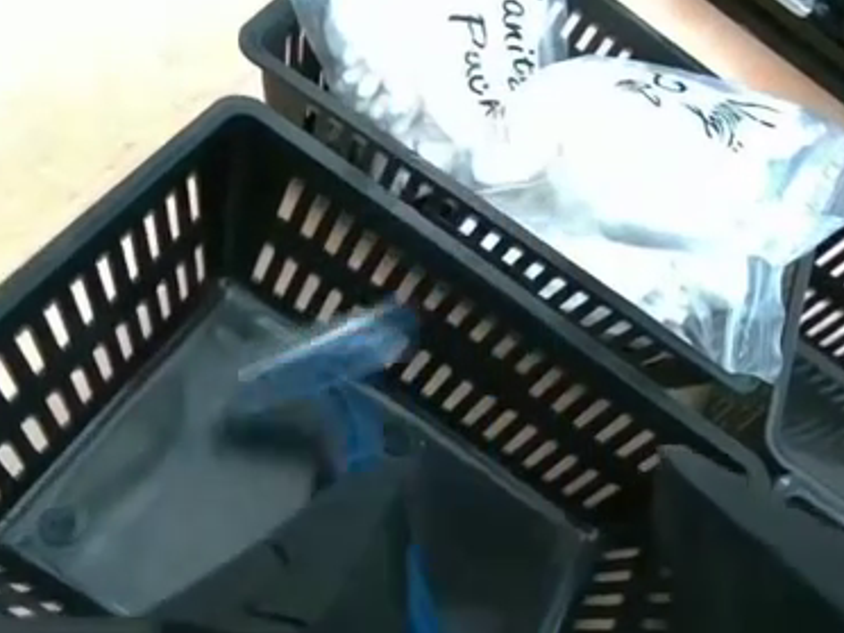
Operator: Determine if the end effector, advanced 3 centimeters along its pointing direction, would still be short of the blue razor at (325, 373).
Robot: Yes
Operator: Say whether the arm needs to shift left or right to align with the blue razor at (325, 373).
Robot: left
